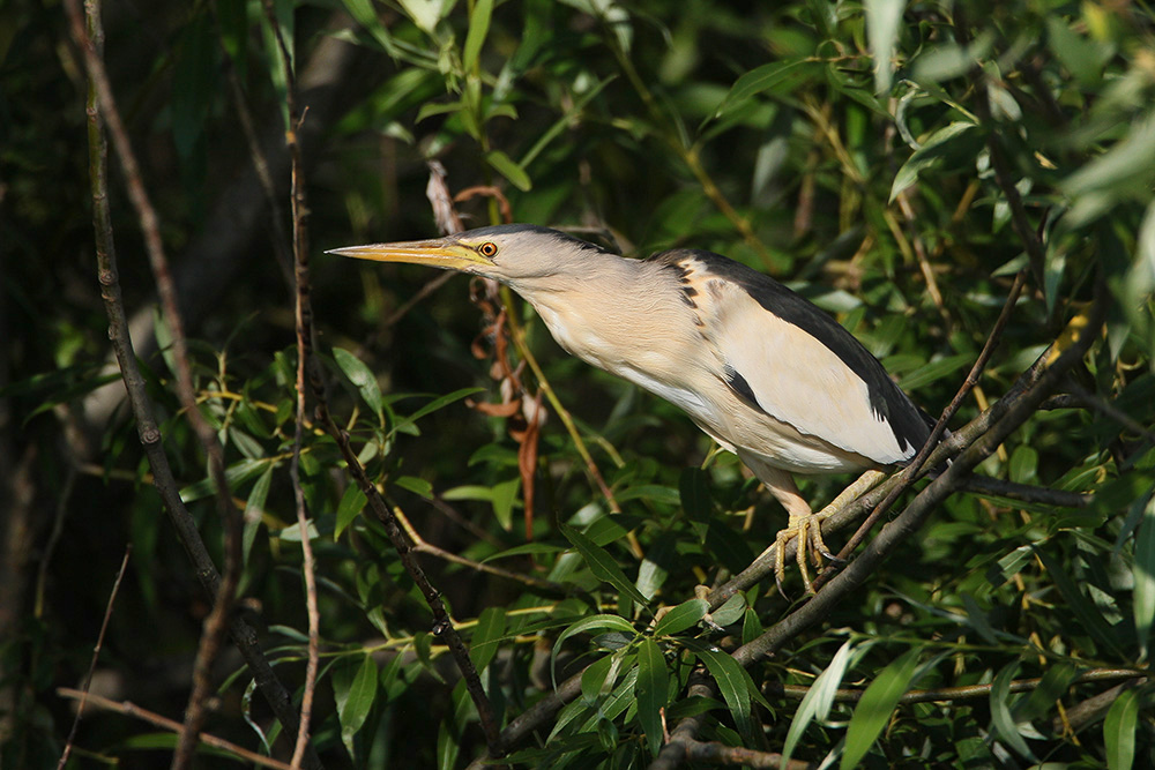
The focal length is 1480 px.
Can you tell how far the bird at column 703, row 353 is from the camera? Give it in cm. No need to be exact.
60 centimetres
